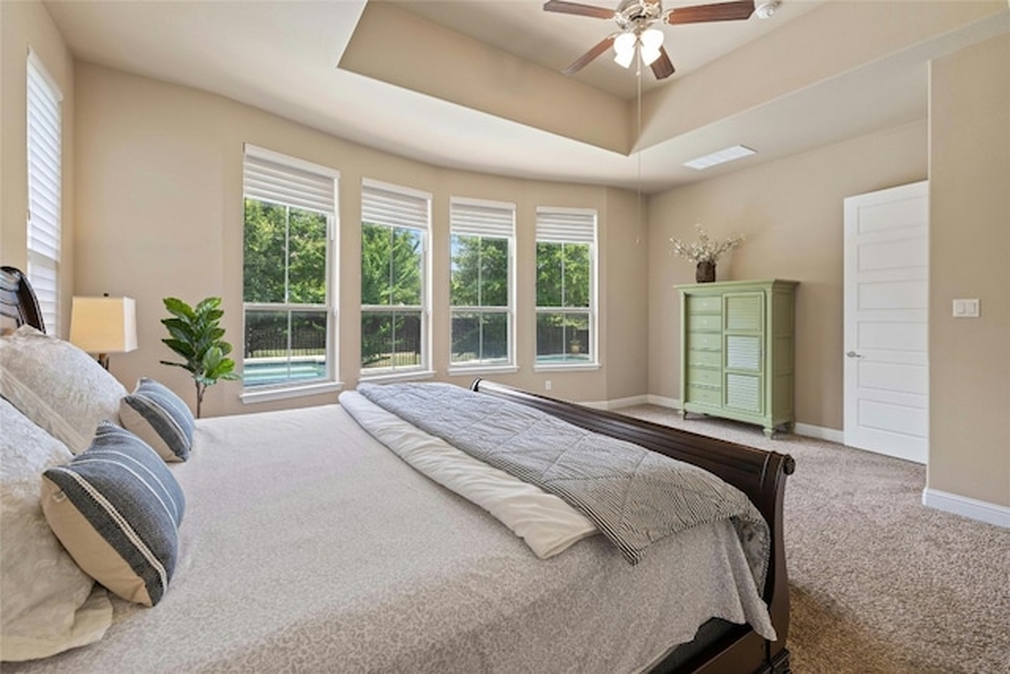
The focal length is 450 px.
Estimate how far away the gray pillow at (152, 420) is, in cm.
160.7
